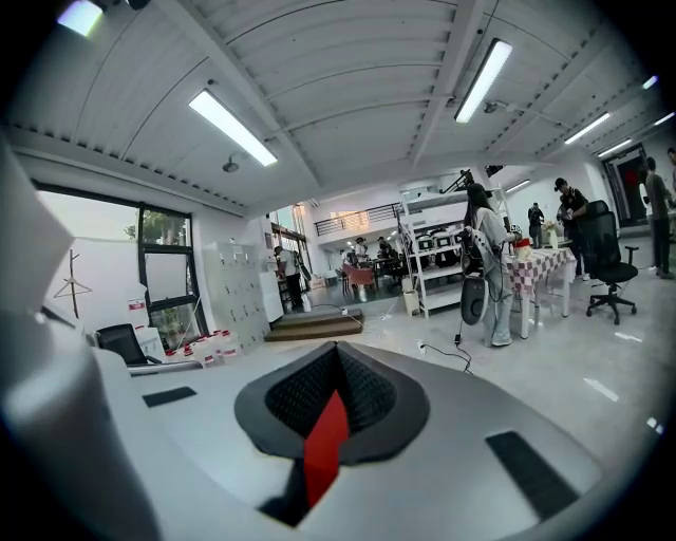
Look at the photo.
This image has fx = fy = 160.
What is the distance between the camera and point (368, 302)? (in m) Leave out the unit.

2.96

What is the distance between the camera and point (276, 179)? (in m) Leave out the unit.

2.51

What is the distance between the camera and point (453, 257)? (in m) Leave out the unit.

2.80

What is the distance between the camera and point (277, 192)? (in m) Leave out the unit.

2.97

